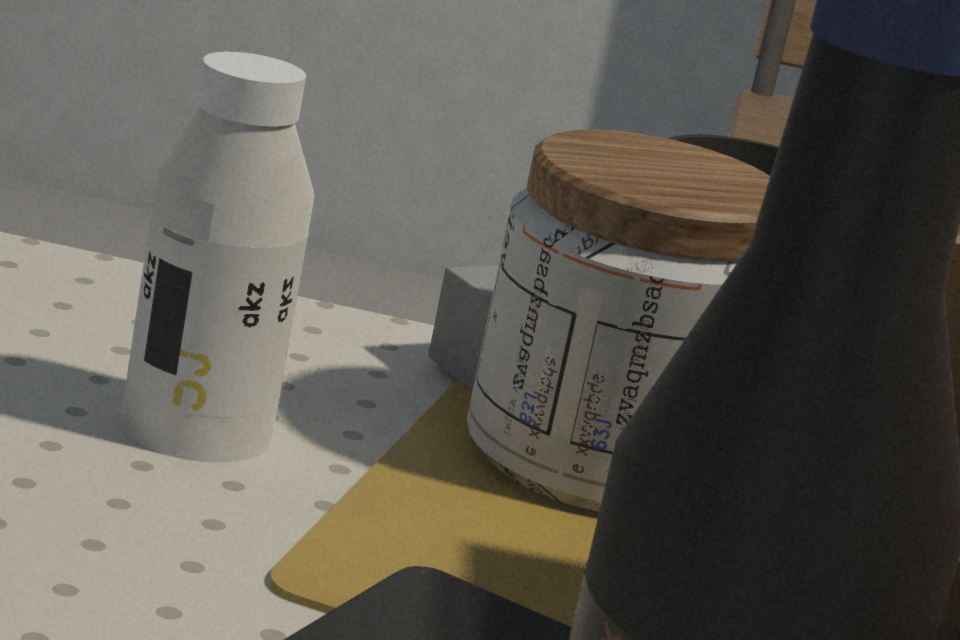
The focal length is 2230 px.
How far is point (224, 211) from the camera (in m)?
0.637
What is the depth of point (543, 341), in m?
0.665
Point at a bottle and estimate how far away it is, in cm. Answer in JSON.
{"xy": [222, 267], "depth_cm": 64.3}
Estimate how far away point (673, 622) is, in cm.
35.5
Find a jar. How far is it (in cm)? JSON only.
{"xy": [600, 296], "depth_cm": 65.2}
